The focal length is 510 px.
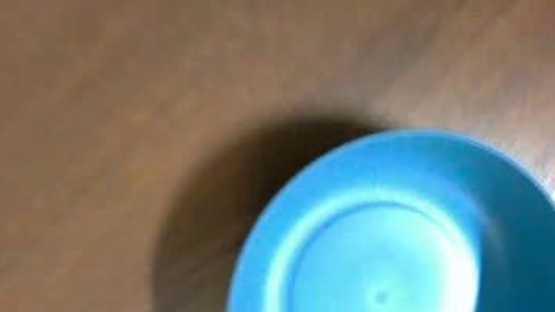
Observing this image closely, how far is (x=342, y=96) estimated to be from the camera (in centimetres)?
31.1

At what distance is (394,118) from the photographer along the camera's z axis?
317mm

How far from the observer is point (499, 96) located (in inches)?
12.98

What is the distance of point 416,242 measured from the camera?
0.32 meters

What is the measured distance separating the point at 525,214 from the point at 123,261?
232 mm

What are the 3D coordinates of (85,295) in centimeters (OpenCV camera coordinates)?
(-11.2, 8.1, 28.3)

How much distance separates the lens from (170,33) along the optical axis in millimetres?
292

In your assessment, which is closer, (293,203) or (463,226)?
(293,203)

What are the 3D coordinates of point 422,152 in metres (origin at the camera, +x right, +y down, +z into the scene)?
(0.080, -0.001, 0.289)

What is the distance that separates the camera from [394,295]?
0.31 meters

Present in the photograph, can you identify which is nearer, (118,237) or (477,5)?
(118,237)

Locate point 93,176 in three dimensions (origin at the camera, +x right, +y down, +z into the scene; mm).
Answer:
(-106, 12, 284)

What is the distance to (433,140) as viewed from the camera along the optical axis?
280mm

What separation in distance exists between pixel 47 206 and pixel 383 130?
0.20m

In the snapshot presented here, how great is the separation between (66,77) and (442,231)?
0.24 m

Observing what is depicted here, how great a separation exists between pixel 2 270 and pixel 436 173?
10.03 inches

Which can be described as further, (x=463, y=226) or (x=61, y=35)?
(x=463, y=226)

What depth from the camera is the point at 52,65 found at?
28.0cm

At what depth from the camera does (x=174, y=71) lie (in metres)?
0.29

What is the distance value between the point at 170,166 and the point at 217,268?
0.07 meters

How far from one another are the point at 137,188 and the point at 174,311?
0.08 meters
